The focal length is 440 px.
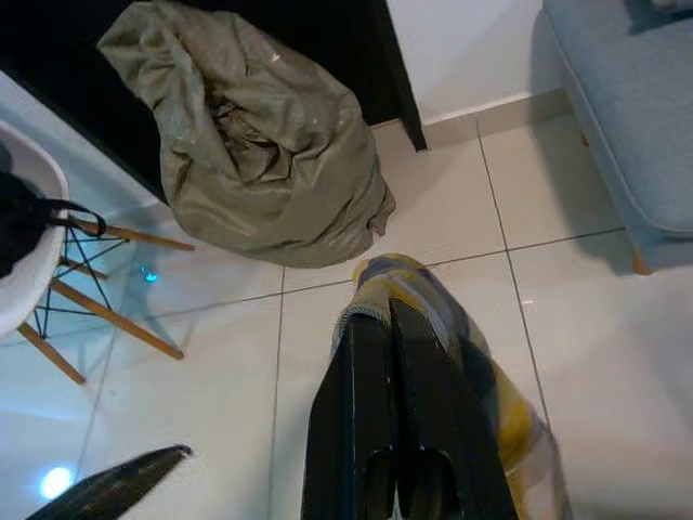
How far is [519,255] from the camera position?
93.3 cm

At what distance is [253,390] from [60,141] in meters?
0.80

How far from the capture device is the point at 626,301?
0.83 metres

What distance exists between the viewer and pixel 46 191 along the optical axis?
0.94m

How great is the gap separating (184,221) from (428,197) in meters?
0.59

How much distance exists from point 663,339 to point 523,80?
60.2cm

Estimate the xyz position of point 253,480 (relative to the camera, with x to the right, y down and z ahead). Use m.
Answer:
(-0.197, 0.487, 0.923)

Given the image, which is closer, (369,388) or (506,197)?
(369,388)

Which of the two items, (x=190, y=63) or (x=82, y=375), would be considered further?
(x=82, y=375)

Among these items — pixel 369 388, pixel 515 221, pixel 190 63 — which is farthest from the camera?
pixel 515 221

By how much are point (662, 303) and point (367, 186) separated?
0.62 metres

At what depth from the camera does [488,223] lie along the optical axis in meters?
0.99

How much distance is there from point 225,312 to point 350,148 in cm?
55.8

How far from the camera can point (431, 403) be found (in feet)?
0.23

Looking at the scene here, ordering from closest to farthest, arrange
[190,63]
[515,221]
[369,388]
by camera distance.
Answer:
[369,388]
[190,63]
[515,221]

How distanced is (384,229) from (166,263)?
680mm

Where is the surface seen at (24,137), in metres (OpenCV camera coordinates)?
(-0.656, -0.233, 0.886)

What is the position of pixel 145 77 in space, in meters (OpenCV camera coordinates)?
(-0.401, -0.347, 0.869)

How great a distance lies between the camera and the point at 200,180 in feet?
3.23

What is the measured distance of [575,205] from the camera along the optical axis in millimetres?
938

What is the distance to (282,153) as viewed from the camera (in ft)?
2.82

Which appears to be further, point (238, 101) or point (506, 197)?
point (506, 197)

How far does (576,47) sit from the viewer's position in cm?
70.0
